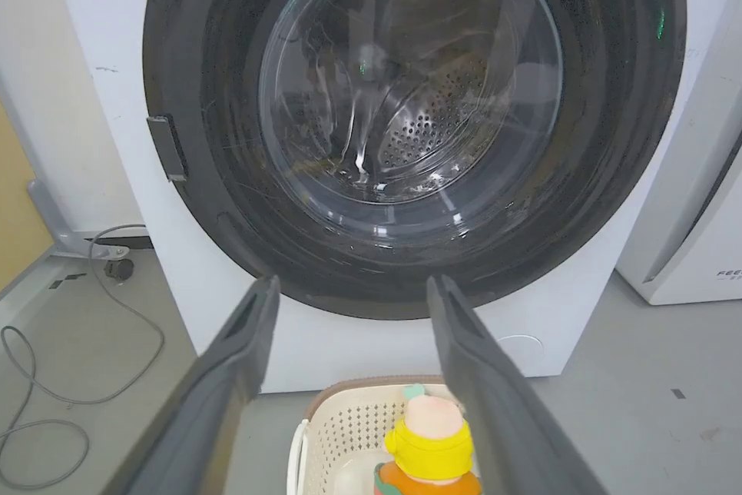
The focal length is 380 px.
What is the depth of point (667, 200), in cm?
73.6
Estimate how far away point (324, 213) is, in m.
0.46
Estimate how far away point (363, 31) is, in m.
0.36
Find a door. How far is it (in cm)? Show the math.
Position in the image: (219, 189)
Endpoints: (161, 159), (647, 159)
Size in the image = 647 - 161 = 486 px
Physical size ≈ 47.4 cm
Depth = focal length · physical size / size in the image = 380 · 47.4 / 486 = 37.1 cm
